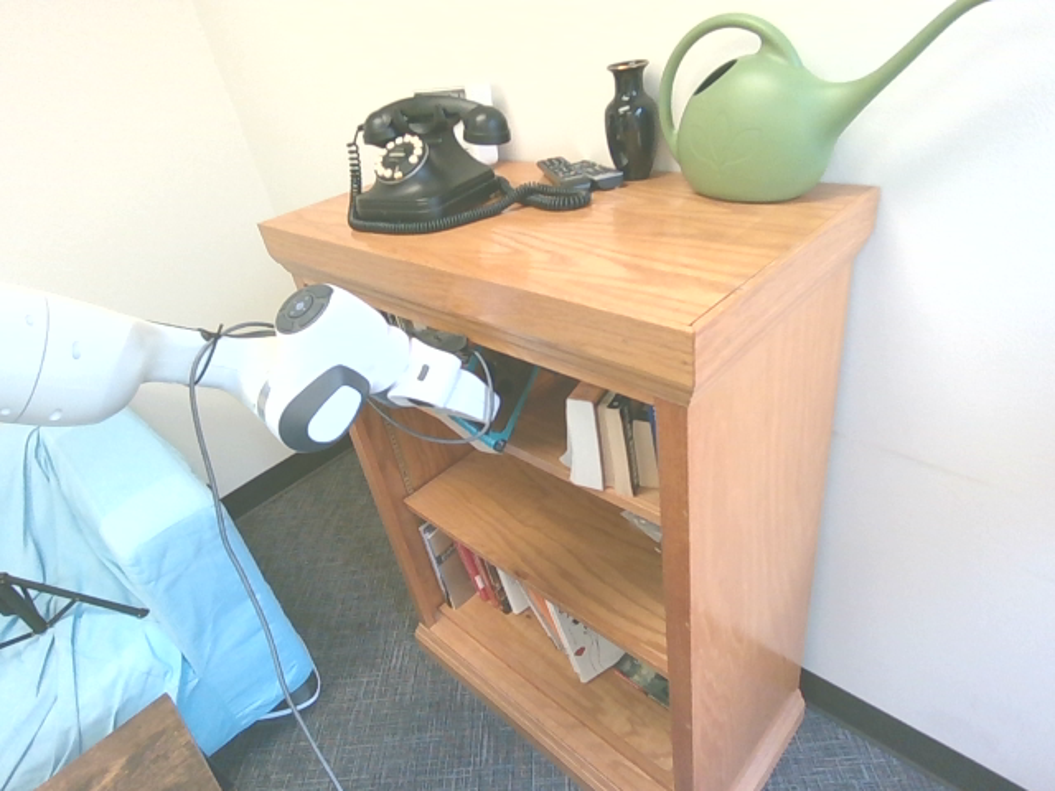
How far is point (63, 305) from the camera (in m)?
0.50
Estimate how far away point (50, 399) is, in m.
0.49
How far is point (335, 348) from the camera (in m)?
0.67
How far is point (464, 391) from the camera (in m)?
0.76
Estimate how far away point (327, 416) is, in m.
0.68
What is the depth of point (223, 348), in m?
0.70
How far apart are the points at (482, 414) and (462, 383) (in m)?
0.05
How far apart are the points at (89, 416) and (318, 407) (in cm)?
19.8
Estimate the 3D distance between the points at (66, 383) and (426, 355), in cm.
35.2
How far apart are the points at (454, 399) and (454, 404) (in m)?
0.006
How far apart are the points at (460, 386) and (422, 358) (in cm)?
5.5
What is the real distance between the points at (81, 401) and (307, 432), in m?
0.20
